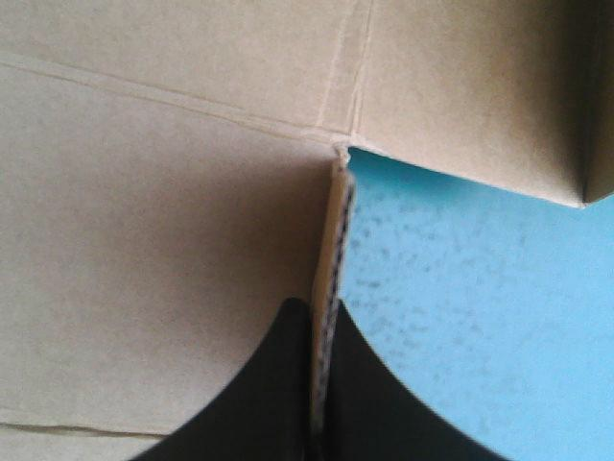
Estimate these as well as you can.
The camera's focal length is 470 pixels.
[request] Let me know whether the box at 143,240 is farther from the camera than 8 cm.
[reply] Yes
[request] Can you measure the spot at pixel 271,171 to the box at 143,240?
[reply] ~5.1 cm
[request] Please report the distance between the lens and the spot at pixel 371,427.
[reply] ~6.7 cm
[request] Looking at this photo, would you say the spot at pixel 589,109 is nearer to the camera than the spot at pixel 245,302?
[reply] No
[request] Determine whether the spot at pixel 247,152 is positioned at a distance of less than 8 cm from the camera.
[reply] No
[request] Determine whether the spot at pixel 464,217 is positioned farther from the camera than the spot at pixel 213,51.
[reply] Yes
